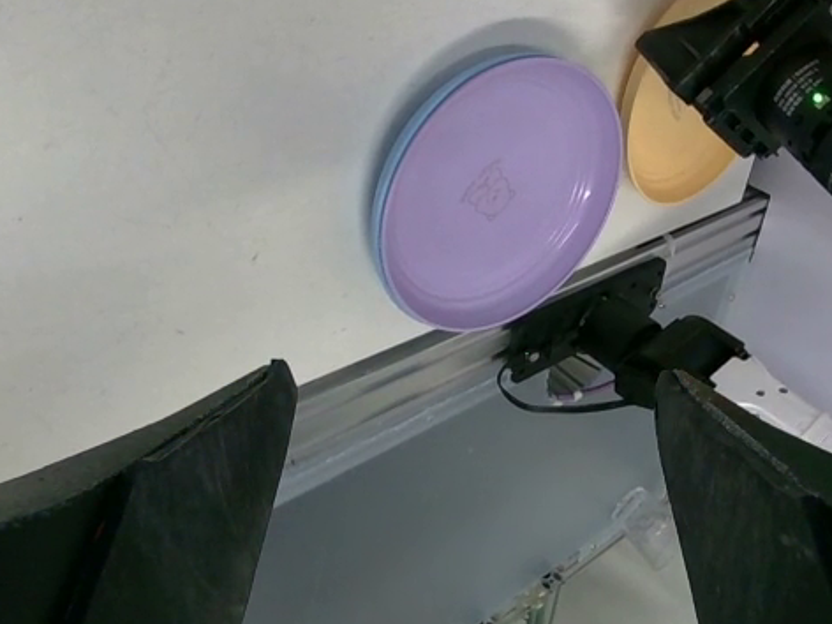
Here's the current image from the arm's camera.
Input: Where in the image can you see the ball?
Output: I can't answer that: there isn't a ball in the photo.
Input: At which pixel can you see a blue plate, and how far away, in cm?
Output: column 383, row 203, 41 centimetres
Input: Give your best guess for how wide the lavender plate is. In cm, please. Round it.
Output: 20 centimetres
